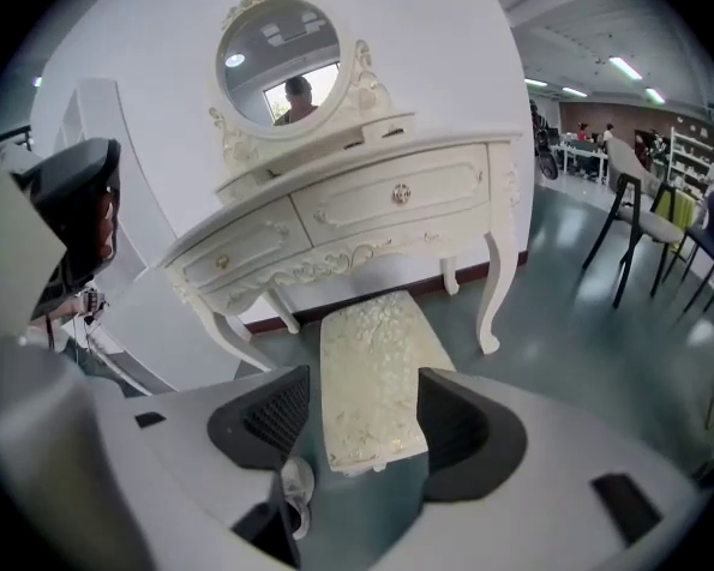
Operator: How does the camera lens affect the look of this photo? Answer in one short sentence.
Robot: The wide-angle lens bends straight lines and leaves the corners dark.
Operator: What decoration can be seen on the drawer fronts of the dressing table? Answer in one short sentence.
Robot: The drawer fronts have raised, carved-looking ornamental trim.
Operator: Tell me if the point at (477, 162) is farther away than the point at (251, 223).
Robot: No
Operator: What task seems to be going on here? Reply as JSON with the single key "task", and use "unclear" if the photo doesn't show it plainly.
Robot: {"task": "unclear"}
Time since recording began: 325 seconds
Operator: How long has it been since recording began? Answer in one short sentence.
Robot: It has been 325 seconds since recording began.
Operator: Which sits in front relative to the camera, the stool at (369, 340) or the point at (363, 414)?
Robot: point at (363, 414)
